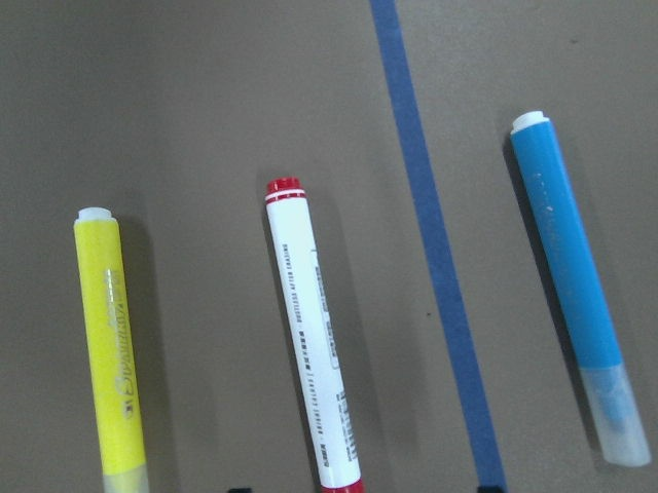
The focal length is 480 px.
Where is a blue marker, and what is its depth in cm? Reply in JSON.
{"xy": [618, 423], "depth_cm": 17.0}
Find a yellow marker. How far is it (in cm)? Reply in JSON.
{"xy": [97, 228], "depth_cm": 17.8}
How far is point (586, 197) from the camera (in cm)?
18.7
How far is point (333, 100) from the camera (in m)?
0.19
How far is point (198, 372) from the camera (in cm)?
18.6
